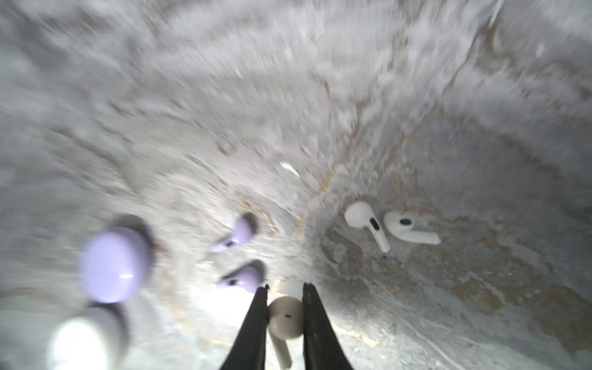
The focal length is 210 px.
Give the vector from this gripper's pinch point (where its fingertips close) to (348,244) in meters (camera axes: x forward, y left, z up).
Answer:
(0.038, -0.042, 0.011)

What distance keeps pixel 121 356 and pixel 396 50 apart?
28.4 cm

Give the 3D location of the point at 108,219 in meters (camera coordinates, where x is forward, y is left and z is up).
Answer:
(0.172, 0.148, -0.031)

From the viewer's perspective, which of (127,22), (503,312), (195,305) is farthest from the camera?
(127,22)

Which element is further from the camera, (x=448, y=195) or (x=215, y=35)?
(x=215, y=35)

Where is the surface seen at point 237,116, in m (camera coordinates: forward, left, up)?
(0.156, 0.036, 0.045)

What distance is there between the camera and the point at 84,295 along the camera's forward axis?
0.561ft

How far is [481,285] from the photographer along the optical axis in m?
0.117

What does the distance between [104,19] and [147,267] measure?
21.3 cm

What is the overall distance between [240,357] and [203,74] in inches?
6.80

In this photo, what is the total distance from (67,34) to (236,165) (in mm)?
218

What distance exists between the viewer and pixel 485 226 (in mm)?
119

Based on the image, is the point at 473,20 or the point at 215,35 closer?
the point at 473,20

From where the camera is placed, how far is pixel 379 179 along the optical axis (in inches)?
5.21

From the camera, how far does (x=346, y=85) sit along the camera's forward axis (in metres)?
0.141

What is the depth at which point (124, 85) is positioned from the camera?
0.591 ft

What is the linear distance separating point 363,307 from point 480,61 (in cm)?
15.9

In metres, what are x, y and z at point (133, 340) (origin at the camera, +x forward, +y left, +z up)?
(0.158, 0.116, -0.116)

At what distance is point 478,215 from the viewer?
0.120m

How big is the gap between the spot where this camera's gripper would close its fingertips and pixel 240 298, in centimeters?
6.4

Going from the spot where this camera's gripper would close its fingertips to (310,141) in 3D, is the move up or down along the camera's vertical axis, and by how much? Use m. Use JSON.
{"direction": "up", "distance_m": 0.075}

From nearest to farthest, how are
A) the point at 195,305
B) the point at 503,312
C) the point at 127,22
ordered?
the point at 503,312
the point at 195,305
the point at 127,22

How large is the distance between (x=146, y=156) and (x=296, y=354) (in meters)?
0.176

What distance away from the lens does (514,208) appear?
0.117 meters

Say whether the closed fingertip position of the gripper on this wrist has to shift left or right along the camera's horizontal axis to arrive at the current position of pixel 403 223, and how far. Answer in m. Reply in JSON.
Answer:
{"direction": "right", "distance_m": 0.066}

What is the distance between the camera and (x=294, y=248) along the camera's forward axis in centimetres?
13.9
